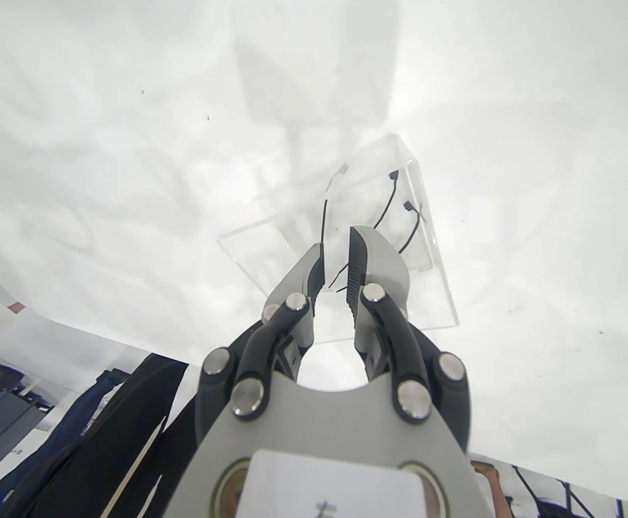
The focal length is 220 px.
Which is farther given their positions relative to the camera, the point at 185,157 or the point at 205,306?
the point at 205,306

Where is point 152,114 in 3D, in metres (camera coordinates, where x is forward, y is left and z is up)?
(0.112, 0.093, 0.066)

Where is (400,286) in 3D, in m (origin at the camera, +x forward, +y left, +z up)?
(0.089, -0.028, -0.018)

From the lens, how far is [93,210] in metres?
0.156

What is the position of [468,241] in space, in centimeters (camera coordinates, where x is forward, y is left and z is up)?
(12.9, -8.0, 0.0)

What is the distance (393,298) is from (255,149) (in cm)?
10.0

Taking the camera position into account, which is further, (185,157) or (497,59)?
(185,157)

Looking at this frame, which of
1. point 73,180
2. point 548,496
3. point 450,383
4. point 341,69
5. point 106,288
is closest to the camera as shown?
point 450,383

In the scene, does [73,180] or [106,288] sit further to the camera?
[106,288]

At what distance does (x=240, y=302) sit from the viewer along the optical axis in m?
0.196

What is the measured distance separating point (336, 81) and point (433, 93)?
0.041m

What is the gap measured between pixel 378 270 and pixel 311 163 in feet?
0.216

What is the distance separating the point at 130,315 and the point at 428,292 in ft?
0.995

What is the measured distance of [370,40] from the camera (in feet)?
0.280

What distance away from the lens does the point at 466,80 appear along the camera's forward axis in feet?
0.289

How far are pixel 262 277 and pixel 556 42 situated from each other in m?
0.194

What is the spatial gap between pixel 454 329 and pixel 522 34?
177 mm

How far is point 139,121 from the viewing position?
0.115 m

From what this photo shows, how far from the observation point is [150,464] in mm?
519

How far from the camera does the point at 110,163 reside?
13.2cm

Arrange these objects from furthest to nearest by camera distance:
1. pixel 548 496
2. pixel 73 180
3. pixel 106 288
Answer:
pixel 548 496 → pixel 106 288 → pixel 73 180

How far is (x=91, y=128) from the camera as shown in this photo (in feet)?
0.397

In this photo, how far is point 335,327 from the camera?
0.198 metres
